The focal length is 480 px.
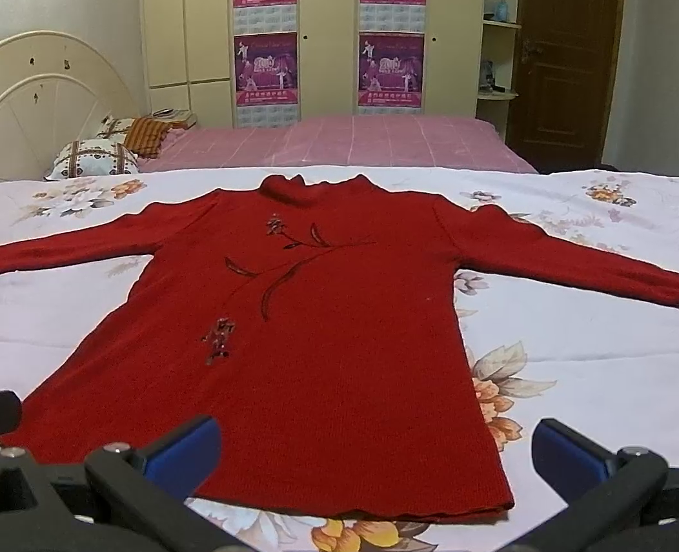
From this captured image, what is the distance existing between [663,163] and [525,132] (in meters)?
1.11

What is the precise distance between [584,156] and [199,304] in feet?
12.60

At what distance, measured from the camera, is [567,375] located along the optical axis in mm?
377

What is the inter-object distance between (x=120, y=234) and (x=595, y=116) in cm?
378.8

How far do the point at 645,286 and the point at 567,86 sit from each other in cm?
342.0

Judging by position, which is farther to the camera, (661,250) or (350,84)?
(350,84)

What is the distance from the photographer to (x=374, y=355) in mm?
408

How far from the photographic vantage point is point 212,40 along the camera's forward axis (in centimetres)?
271.4

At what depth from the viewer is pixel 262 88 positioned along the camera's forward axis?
289.1 centimetres

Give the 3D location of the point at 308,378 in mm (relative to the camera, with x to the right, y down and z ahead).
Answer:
(-26, 83, 388)

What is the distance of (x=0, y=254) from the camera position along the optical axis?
1.973 feet

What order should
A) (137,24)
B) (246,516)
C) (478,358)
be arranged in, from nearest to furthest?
(246,516)
(478,358)
(137,24)

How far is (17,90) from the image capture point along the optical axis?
5.011ft

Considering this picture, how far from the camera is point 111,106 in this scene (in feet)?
7.67

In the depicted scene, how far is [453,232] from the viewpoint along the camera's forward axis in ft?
2.01

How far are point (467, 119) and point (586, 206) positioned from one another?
6.034 ft

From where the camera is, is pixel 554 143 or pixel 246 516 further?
pixel 554 143

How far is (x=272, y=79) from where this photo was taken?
2.86m

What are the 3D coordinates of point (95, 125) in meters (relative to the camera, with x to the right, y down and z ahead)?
(-1.274, -0.793, 2.184)

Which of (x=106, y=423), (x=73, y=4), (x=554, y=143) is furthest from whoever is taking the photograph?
(x=554, y=143)

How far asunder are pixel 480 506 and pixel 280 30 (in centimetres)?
298.6

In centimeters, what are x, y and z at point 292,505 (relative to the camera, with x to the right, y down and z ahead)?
(-3.2, 14.4, 27.9)

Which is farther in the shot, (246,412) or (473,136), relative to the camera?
(473,136)
